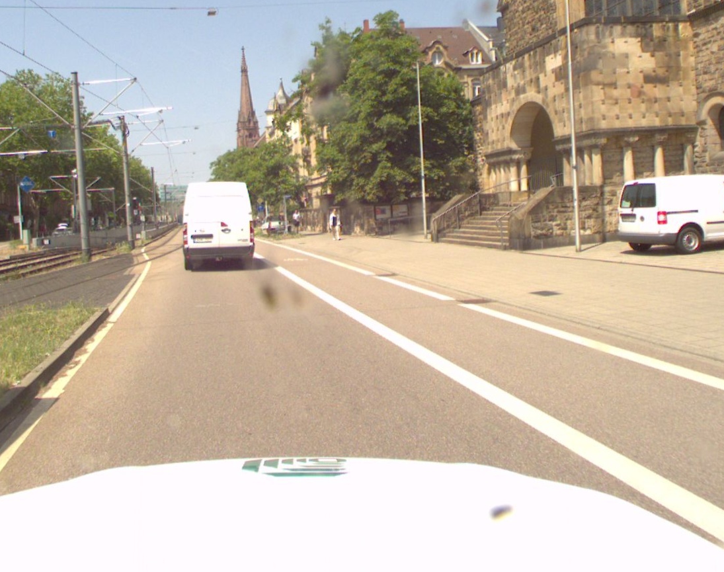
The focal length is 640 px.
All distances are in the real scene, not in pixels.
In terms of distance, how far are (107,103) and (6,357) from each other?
66.7ft

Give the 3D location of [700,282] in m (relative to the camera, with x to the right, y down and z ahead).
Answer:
(5.42, -0.12, 11.29)

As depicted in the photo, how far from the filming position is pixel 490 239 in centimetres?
2206

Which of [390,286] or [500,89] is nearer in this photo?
[390,286]

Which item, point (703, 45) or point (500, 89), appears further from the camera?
point (500, 89)

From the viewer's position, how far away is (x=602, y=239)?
20.5 metres

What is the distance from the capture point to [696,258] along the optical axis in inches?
565

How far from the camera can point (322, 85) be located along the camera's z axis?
3936 centimetres

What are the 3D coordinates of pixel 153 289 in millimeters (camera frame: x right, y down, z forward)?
(-4435, 75, 13090)

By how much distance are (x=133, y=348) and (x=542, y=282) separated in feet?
26.4

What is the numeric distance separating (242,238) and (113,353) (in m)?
10.4

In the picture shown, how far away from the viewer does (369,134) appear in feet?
109

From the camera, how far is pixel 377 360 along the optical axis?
6707 mm

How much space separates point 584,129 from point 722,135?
4125mm

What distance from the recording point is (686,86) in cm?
2079

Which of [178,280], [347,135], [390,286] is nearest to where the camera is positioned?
[390,286]

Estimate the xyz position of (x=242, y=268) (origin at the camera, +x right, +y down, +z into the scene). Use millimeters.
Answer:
(-3383, -496, 17578)

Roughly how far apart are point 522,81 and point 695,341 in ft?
59.8

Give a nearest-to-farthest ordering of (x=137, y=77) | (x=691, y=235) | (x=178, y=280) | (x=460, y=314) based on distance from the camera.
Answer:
(x=460, y=314)
(x=178, y=280)
(x=691, y=235)
(x=137, y=77)

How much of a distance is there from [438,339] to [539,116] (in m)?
20.6

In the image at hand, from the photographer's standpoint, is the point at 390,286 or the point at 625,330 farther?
the point at 390,286

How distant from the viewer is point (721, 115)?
20.8 m

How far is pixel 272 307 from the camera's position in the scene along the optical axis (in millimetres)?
10443
